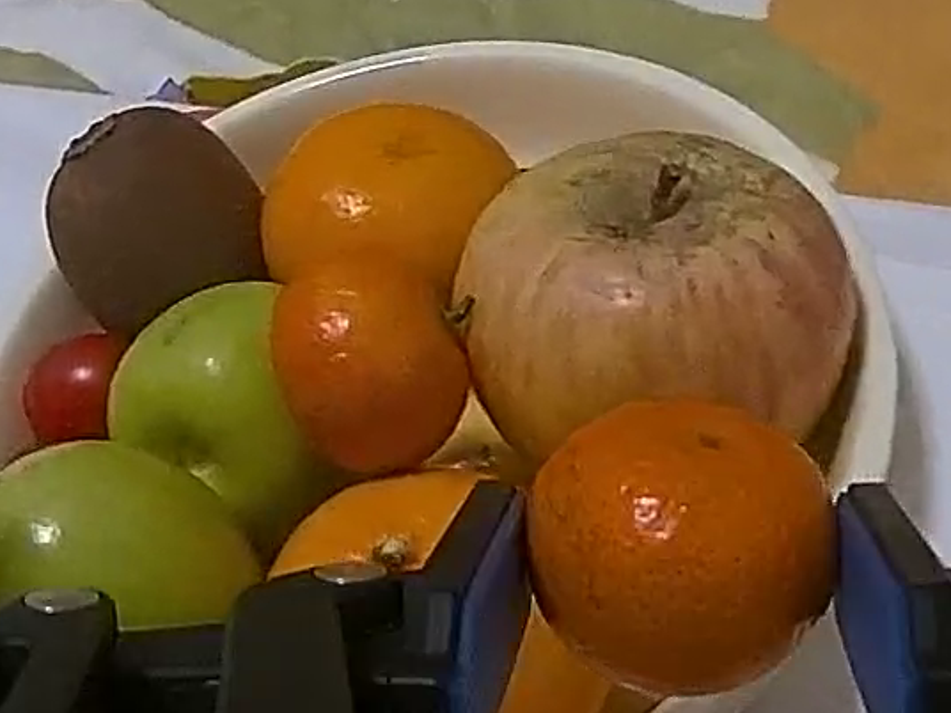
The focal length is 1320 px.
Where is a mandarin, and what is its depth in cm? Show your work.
Pixel: (683, 531)
Edges: (673, 401), (690, 693)
Size in the image = √((690 − 673)² + (693 − 401)²) = 292 px
Actual size ≈ 3.2 cm
Depth = focal length × actual size ÷ size in the image = 1320 × 3.2 ÷ 292 = 14.5 cm
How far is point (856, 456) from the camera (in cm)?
23.2
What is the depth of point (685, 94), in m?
0.302
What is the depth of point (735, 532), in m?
0.132
